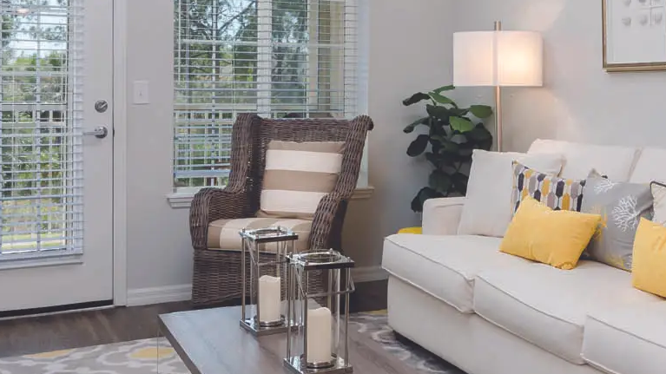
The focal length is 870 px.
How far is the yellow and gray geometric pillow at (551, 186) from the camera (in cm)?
370.1
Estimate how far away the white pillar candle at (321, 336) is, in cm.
242.6
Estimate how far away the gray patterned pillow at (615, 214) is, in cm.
341.6
